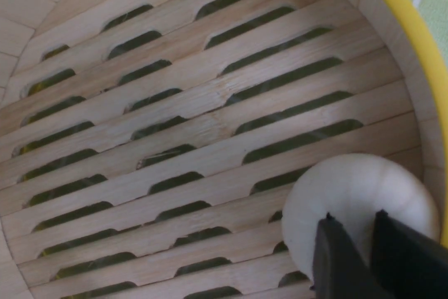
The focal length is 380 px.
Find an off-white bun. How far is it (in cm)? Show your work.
Pixel: (356, 185)
Opposite edges: (283, 235), (422, 185)
Span in the image = sqrt((422 - 283)**2 + (235 - 185)**2) = 148 px
Physical span ~ 4.8 cm
Depth = focal length * physical span / span in the image = 380 * 4.8 / 148 = 12.3 cm
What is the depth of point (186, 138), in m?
0.181
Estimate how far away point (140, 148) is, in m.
0.189
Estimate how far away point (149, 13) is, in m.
0.185
